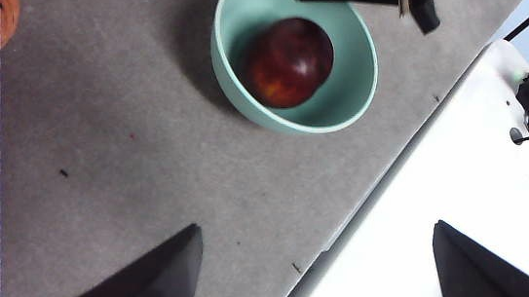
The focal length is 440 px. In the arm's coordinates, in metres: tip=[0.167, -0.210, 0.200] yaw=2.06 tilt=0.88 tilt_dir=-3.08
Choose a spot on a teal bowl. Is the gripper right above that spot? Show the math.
Teal bowl: pixel (256, 0)
Going straight down, the gripper lands at: (188, 284)
Gap right in the picture ≈ 0.018 m
Gap up in the picture ≈ 0.192 m
Picture right, in the arm's axes = (cos(yaw), sin(yaw)) = (cos(2.06), sin(2.06)) = (-0.470, 0.883)
Picture up, in the arm's axes = (-sin(yaw), cos(yaw)) = (-0.883, -0.470)
Move = gap right × picture right + gap up × picture up = 0.018 × (-0.470, 0.883) + 0.192 × (-0.883, -0.470) = (-0.178, -0.074) m
Goal = tip + move = (0.167, -0.210) + (-0.178, -0.074) = (-0.011, -0.284) m
Distance to move = √((-0.178)² + (-0.074)²) = 0.193 m
Lined up (within 0.02 m)? 0.193 ≥ 0.02, so no
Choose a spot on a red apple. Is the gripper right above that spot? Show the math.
Red apple: pixel (286, 61)
Going straight down, the gripper lands at: (188, 284)
Gap right in the picture ≈ 0.035 m
Gap up in the picture ≈ 0.134 m
Picture right, in the arm's axes = (cos(yaw), sin(yaw)) = (cos(2.06), sin(2.06)) = (-0.470, 0.883)
Picture up, in the arm's axes = (-sin(yaw), cos(yaw)) = (-0.883, -0.470)
Move = gap right × picture right + gap up × picture up = 0.035 × (-0.470, 0.883) + 0.134 × (-0.883, -0.470) = (-0.135, -0.032) m
Goal = tip + move = (0.167, -0.210) + (-0.135, -0.032) = (0.032, -0.242) m
Distance to move = √((-0.135)² + (-0.032)²) = 0.139 m
Lined up (within 0.02 m)? 0.139 ≥ 0.02, so no
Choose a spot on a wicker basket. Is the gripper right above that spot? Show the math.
Wicker basket: pixel (10, 3)
Going straight down, the gripper lands at: (188, 284)
Gap right in the picture ≈ -0.112 m
Gap up in the picture ≈ 0.117 m
Picture right, in the arm's axes = (cos(yaw), sin(yaw)) = (cos(2.06), sin(2.06)) = (-0.470, 0.883)
Picture up, in the arm's axes = (-sin(yaw), cos(yaw)) = (-0.883, -0.470)
Move = gap right × picture right + gap up × picture up = -0.112 × (-0.470, 0.883) + 0.117 × (-0.883, -0.470) = (-0.051, -0.154) m
Goal = tip + move = (0.167, -0.210) + (-0.051, -0.154) = (0.116, -0.364) m
Distance to move = √((-0.051)² + (-0.154)²) = 0.162 m
Lined up (within 0.02 m)? 0.162 ≥ 0.02, so no
